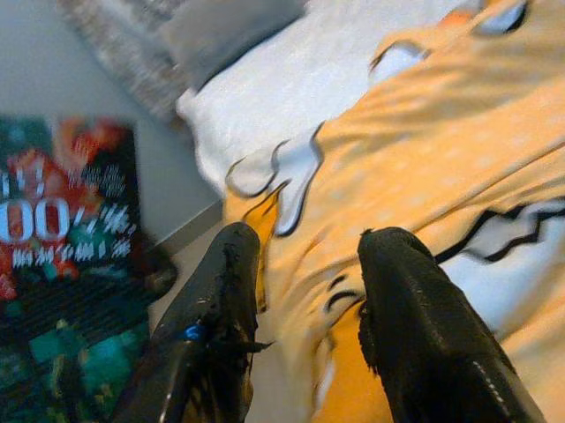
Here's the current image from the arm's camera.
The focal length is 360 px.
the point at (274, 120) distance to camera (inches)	24.8
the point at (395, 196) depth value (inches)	11.2
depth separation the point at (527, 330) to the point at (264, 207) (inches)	9.2
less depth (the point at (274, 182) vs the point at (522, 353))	point at (522, 353)
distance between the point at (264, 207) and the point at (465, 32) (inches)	10.3
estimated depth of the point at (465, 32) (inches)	12.2
